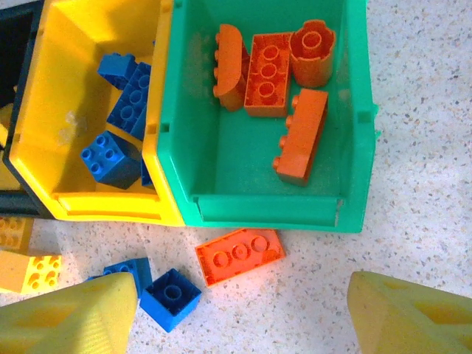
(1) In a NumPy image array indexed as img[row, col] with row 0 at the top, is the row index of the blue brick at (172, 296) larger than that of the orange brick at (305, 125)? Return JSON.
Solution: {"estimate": "yes"}
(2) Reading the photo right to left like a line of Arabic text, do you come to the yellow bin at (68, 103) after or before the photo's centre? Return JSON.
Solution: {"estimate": "after"}
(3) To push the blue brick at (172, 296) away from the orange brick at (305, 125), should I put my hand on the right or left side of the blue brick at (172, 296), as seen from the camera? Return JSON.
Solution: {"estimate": "right"}
